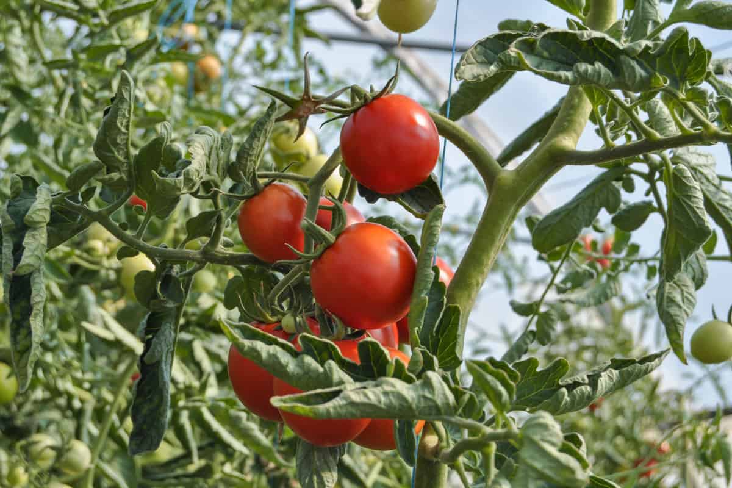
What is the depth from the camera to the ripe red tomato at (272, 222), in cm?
109.6
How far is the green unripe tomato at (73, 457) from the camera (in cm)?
157.9
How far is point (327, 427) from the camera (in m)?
1.044
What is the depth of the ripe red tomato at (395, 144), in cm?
108.1
